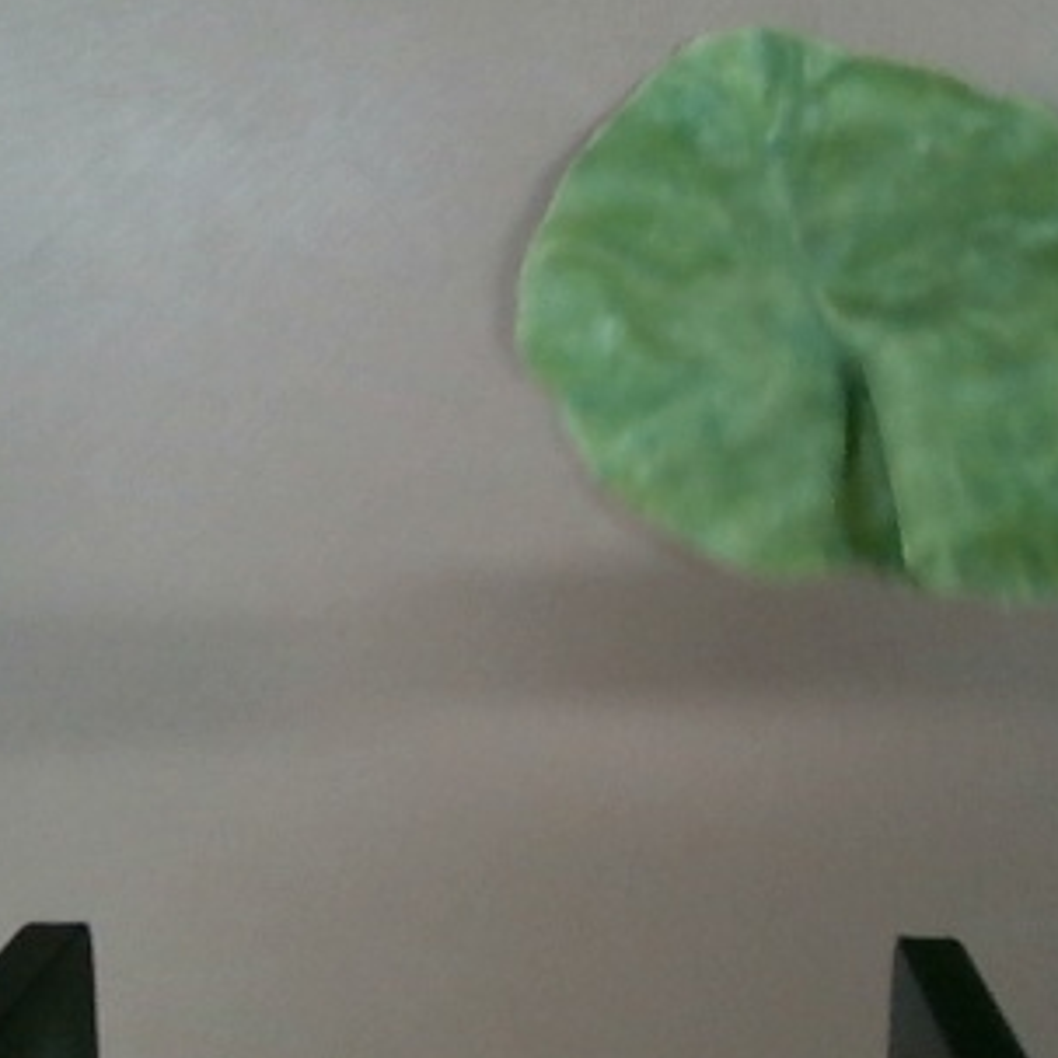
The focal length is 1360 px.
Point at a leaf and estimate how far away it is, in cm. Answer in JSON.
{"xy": [815, 267], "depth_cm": 27.4}
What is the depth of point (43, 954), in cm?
13.9
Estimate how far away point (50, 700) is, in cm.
29.8
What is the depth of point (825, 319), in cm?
27.6
